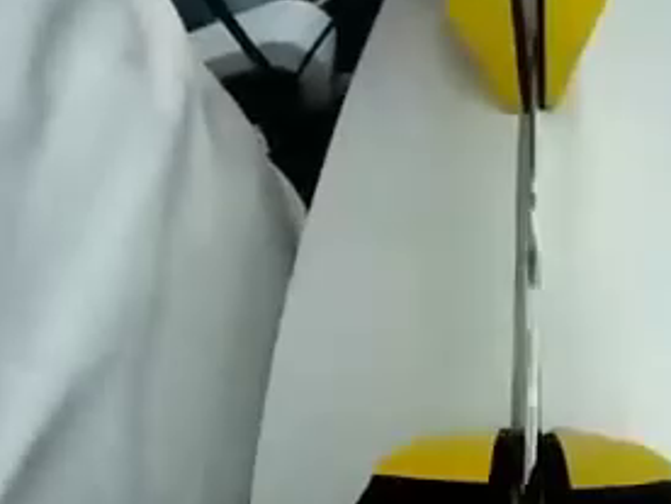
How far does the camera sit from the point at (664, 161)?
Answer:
5.5 in.
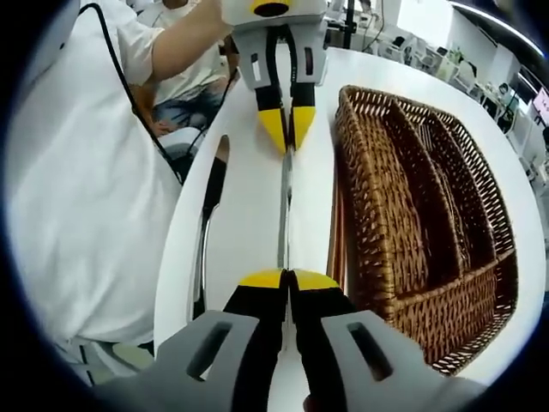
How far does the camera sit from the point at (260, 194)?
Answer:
7.0 in.
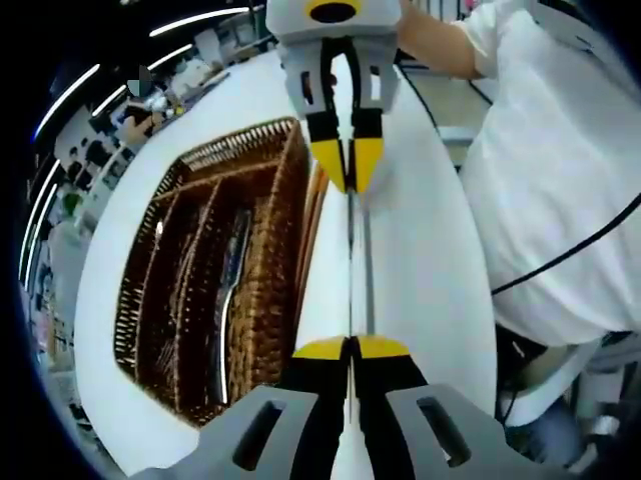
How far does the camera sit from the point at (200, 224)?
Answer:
6.9 in.
